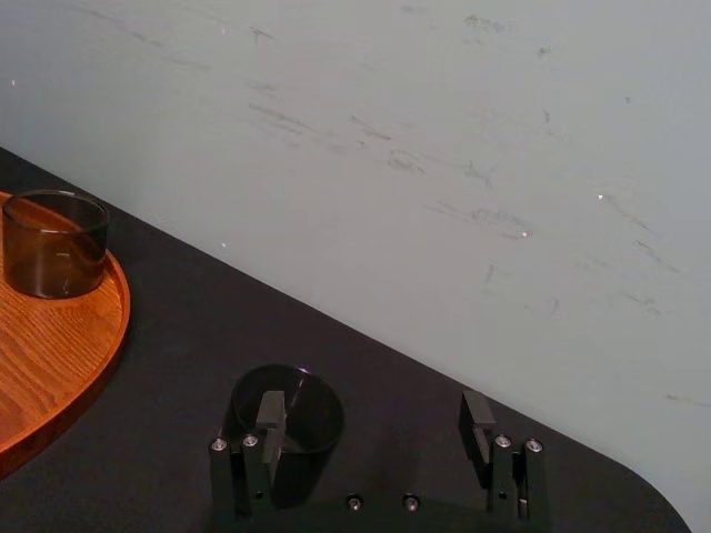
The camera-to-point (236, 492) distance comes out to 14.0 cm.
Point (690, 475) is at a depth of 39.8 cm.
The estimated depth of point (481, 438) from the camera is 15.6 cm.
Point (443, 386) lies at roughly 41.3 cm from the camera.
